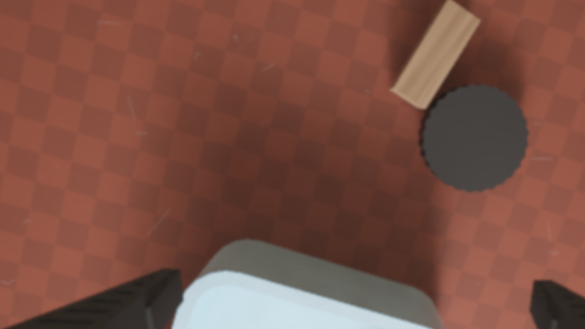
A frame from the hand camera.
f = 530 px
How far does the camera sit from the surface at <265, 115>? Answer in mm.
The surface at <265, 115> is at a depth of 301 millimeters.
What's the spatial distance between the block near <434, 53> and the cap near <474, 137>? Answer in mm.
As the crow flies, the block near <434, 53> to the cap near <474, 137> is 49 millimeters.
Find out if the cap near <474, 137> is farther than 370 millimeters from the camera
Write 1 for yes and 0 for no.
0
Tell me: the surface at <50, 23> or the block near <434, 53>, which is nearer the camera?
In the comparison between the surface at <50, 23> and the block near <434, 53>, the closer to the camera is the block near <434, 53>.
